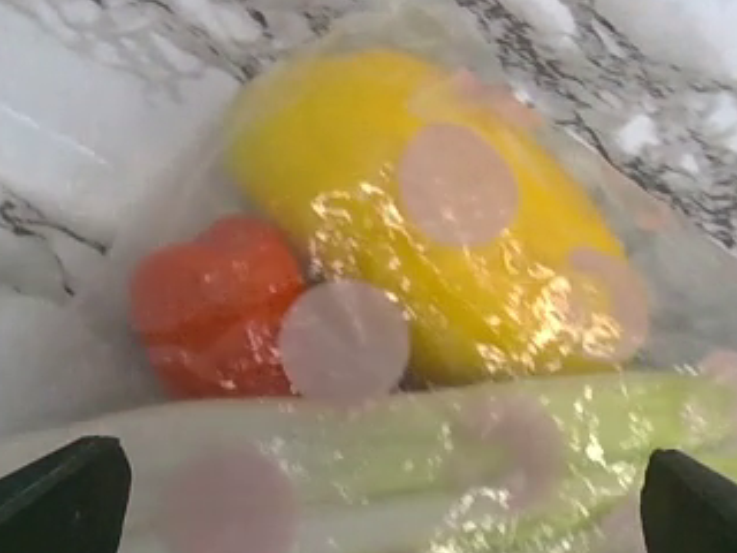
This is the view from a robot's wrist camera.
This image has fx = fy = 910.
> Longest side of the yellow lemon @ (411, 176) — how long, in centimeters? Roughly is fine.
Around 10 centimeters.
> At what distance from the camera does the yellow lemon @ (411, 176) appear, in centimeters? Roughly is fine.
Around 19 centimeters.
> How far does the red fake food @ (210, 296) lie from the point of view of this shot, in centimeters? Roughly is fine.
Around 18 centimeters.
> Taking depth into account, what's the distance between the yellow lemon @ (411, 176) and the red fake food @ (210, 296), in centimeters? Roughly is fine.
Around 5 centimeters.
